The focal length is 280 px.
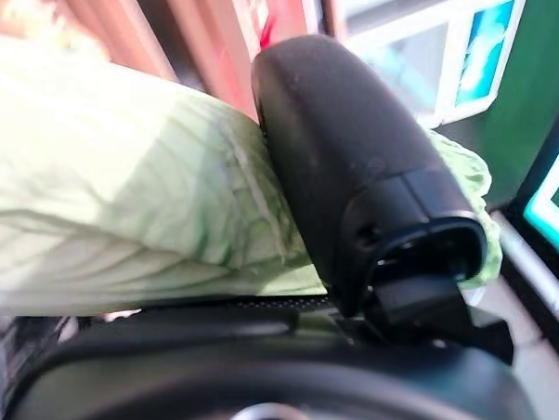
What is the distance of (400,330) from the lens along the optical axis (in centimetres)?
5.4

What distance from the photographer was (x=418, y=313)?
54mm

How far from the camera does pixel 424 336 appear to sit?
0.179 feet

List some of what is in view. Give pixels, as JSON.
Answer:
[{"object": "cabbage", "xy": [122, 203]}]

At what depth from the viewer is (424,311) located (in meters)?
0.054
